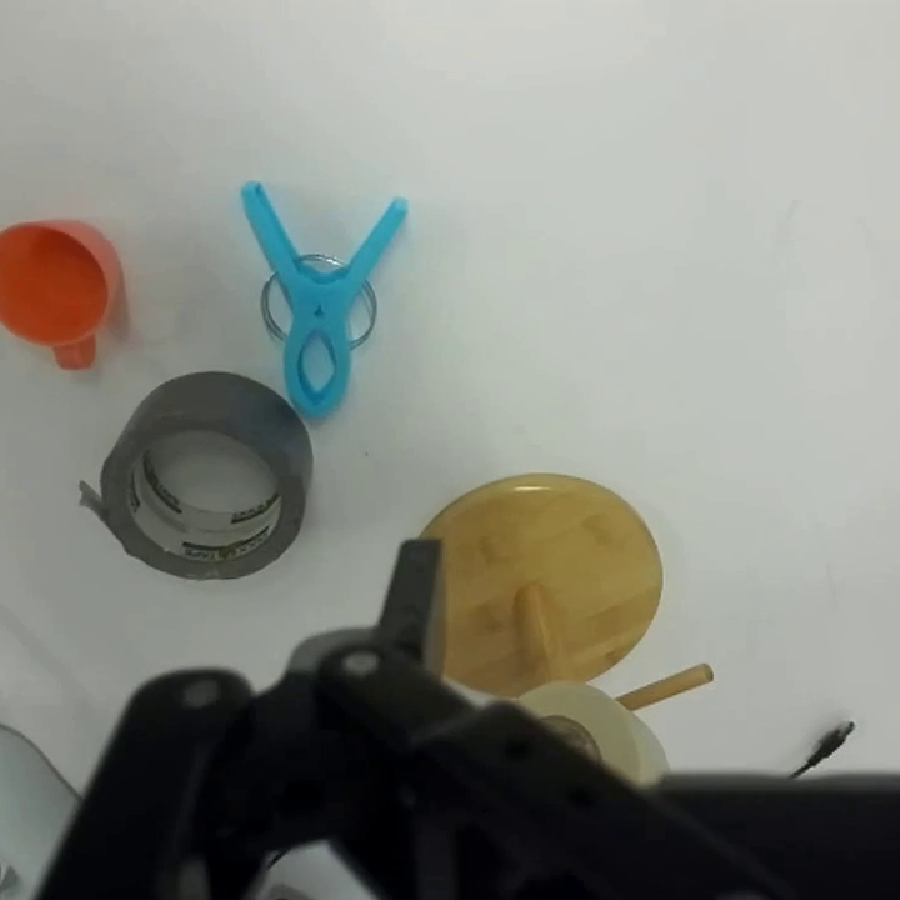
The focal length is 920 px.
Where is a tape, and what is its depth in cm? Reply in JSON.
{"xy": [191, 541], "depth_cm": 50.5}
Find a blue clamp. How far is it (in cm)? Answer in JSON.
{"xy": [320, 291], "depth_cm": 45.6}
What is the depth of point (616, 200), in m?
0.471
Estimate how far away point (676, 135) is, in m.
0.459
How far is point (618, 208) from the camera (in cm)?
47.2
